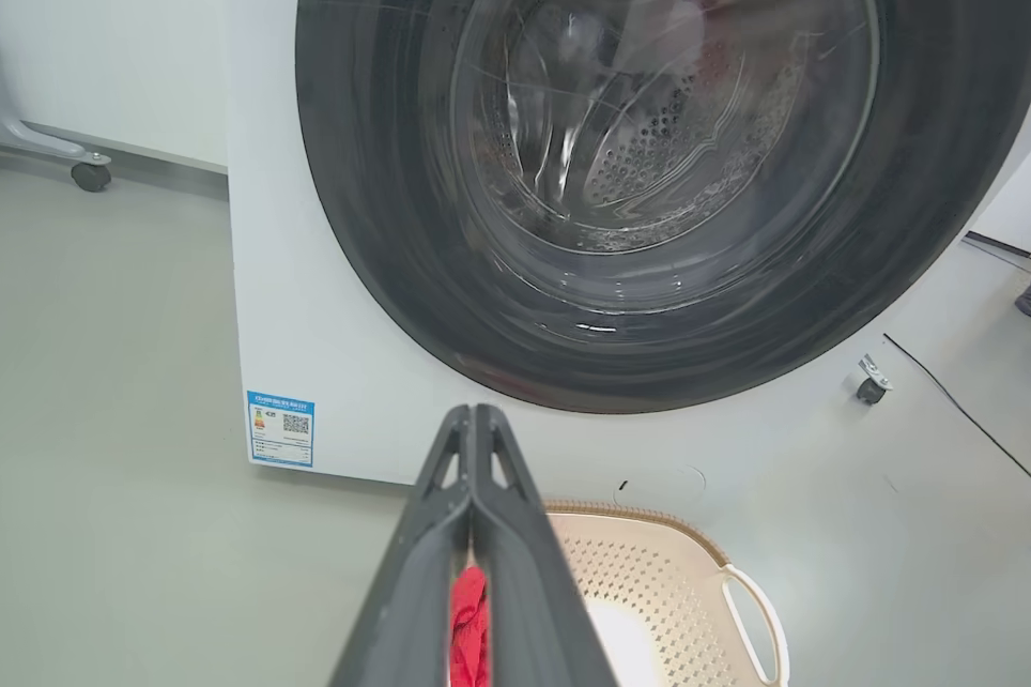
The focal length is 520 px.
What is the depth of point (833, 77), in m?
0.35
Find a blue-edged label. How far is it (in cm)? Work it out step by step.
Location: (279, 416)
Edges: (250, 428), (312, 430)
Size in the image = √((312 − 250)² + (430 − 428)²) = 62 px
Actual size ≈ 6.8 cm
Distance from the camera = focal length × actual size ÷ size in the image = 520 × 6.8 ÷ 62 = 57.0 cm
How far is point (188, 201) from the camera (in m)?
1.03
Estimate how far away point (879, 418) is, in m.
1.09
